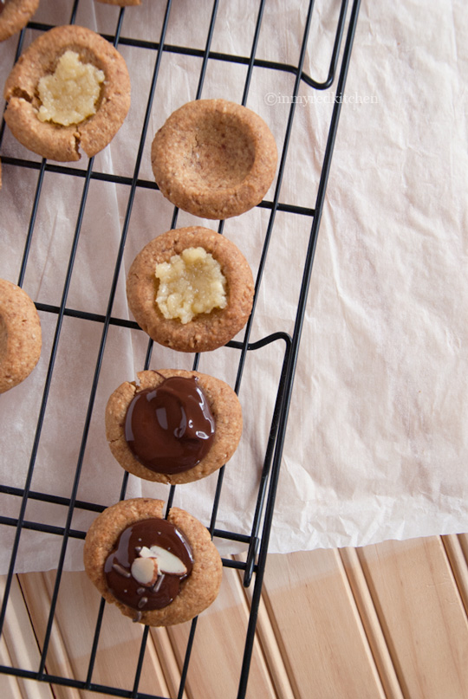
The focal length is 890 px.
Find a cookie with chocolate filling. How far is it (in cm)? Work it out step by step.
Location: (152, 562)
Endpoints: (91, 526), (214, 598)
Span in the image = √((214 - 91)² + (598 - 526)²) = 143 px
Real span ≈ 4.4 cm
Depth = focal length · real span / span in the image = 890 · 4.4 / 143 = 27.4 cm
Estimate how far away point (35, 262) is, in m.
0.304
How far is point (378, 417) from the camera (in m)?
0.315
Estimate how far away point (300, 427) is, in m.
0.313
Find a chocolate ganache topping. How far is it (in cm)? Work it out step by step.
Location: (170, 425)
Endpoints: (156, 472), (185, 378)
Span in the image = √((185 - 156)² + (472 - 378)²) = 98 px
Real span ≈ 3.0 cm
Depth = focal length · real span / span in the image = 890 · 3.0 / 98 = 27.2 cm
